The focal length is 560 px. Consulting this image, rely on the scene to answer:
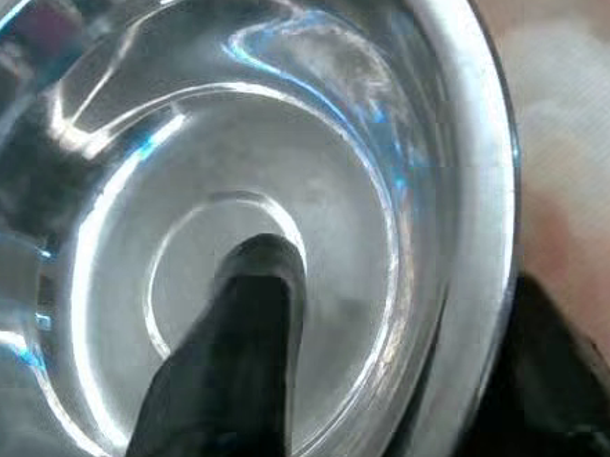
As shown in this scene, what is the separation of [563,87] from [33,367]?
144 mm

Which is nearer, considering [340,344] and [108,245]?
[340,344]

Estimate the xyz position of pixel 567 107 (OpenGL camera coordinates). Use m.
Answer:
(0.050, 0.023, -0.105)

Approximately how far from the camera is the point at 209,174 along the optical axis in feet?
0.489

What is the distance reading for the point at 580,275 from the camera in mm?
91

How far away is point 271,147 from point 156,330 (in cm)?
5.7

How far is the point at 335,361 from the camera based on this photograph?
11.5cm

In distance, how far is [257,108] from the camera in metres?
0.140

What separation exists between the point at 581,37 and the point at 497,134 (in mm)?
52

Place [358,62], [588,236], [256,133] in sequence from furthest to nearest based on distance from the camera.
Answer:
[256,133]
[358,62]
[588,236]

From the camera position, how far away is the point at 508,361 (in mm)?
69

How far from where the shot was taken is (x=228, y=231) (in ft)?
0.466

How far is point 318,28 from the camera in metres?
0.118

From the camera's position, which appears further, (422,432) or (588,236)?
(588,236)

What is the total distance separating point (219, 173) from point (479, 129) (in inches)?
3.36

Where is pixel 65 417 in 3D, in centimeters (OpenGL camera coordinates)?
(-6.1, -4.8, -14.2)

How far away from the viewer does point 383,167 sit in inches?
4.50

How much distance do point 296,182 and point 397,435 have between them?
78mm

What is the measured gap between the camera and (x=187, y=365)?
6.6 centimetres

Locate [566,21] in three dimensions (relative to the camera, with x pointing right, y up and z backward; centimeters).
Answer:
(5.3, 4.2, -11.4)

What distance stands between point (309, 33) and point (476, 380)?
0.085 metres

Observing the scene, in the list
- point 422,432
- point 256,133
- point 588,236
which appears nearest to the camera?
point 422,432

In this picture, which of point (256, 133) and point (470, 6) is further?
point (256, 133)
